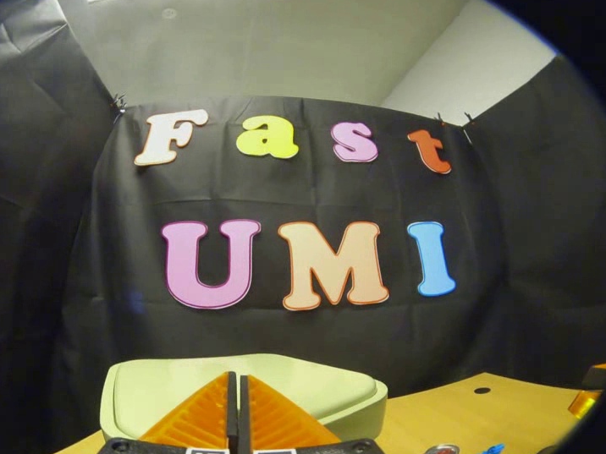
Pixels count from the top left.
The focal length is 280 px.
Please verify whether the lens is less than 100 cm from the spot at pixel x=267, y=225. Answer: yes
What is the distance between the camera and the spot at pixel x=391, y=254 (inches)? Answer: Approximately 32.4 in.
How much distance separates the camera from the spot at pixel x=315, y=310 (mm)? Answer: Roughly 719 mm from the viewpoint.
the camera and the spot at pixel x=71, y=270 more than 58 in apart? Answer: no
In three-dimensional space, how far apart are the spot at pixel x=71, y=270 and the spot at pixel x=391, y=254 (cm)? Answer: roughly 102.6 cm
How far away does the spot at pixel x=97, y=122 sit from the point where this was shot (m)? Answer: The spot at pixel x=97, y=122 sits about 0.723 m away.
